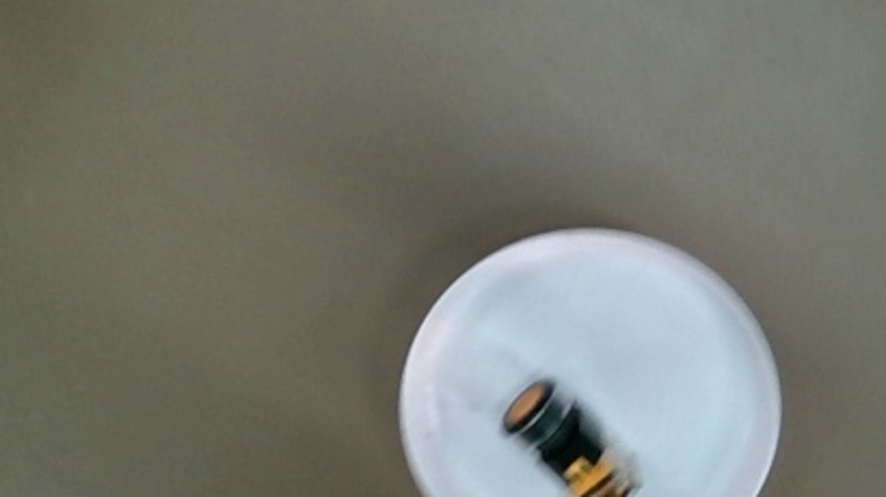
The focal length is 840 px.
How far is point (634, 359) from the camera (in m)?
0.411
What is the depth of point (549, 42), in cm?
39.4
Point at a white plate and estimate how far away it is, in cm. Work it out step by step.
Position in the image: (614, 316)
Opposite edges: (400, 408), (779, 408)
Span in the image = 779 - 400 = 379 px
True span ~ 18.5 cm
Distance from the camera = focal length * true span / span in the image = 840 * 18.5 / 379 = 41.0 cm
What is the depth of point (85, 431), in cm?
46.9
